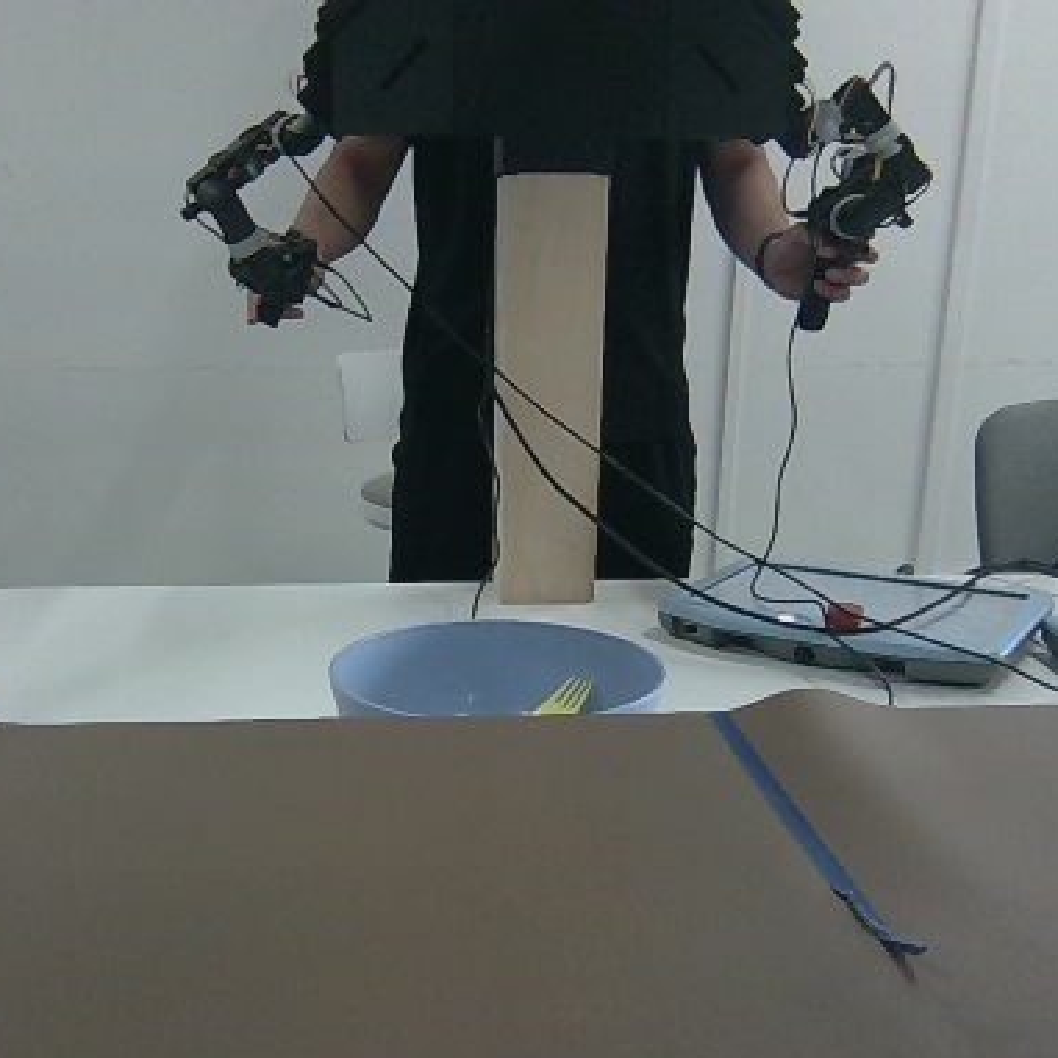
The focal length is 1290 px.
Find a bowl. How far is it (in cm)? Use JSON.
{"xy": [448, 667], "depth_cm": 82.2}
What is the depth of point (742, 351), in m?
2.49
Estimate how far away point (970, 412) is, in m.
2.56
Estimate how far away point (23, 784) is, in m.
0.58
